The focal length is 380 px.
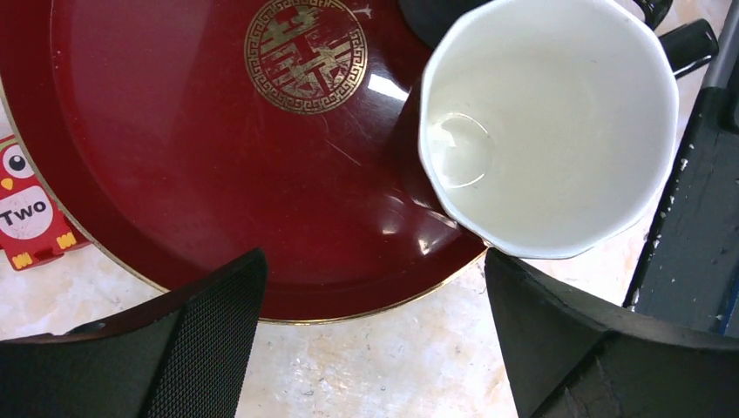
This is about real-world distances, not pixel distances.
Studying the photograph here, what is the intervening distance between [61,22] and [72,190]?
0.309 ft

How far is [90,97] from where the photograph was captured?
0.210 m

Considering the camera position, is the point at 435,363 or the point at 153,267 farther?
the point at 435,363

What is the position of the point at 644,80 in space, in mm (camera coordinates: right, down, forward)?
(84, -40, 117)

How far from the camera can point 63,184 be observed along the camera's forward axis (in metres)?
0.195

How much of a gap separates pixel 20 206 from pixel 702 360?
0.905ft

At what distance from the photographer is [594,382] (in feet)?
0.249

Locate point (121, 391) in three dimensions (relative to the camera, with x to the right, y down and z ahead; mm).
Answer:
(-44, 31, 64)

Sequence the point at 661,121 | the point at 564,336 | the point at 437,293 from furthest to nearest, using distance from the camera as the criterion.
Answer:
1. the point at 437,293
2. the point at 661,121
3. the point at 564,336

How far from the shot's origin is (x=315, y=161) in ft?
0.725

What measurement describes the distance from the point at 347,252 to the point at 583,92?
0.479 feet

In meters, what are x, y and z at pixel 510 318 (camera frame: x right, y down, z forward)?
(0.044, 0.036, 0.122)

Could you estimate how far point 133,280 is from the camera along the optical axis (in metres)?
0.222

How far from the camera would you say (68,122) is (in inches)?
8.20

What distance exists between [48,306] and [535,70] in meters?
0.287

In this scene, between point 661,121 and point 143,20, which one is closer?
point 661,121

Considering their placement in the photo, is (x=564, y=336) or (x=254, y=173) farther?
(x=254, y=173)

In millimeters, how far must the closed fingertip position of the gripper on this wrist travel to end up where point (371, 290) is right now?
76

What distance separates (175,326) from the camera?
0.266ft

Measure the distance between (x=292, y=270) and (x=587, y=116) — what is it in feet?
0.557

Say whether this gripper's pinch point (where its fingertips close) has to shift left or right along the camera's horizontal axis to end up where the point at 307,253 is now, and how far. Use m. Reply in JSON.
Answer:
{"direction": "left", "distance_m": 0.041}

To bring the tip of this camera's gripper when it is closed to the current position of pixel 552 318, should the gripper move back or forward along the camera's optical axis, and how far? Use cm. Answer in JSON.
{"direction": "back", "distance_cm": 5.5}

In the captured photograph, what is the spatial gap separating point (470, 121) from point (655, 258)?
6.17 inches

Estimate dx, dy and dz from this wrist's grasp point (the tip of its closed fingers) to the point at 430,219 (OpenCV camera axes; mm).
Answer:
(33, -13, 78)

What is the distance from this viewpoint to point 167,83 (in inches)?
8.37

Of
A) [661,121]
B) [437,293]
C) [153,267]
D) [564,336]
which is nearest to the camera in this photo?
[564,336]

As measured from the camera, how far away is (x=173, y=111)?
0.701 feet
